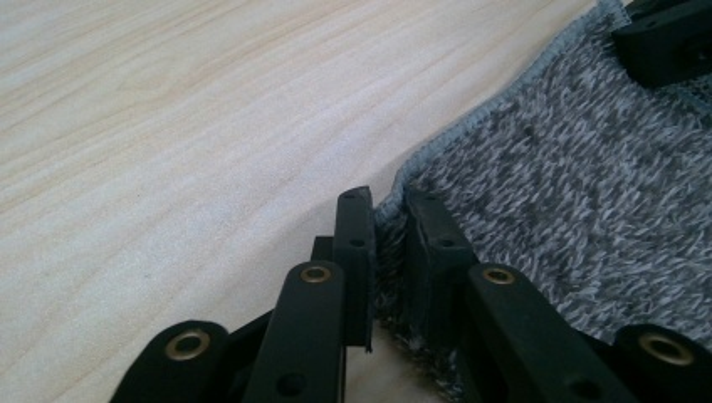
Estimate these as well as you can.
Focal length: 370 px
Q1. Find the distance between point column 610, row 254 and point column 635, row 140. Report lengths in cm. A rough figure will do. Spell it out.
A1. Four centimetres.

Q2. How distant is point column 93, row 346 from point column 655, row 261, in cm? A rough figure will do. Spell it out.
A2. Sixteen centimetres.

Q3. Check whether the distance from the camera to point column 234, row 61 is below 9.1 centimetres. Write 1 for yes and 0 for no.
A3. 0

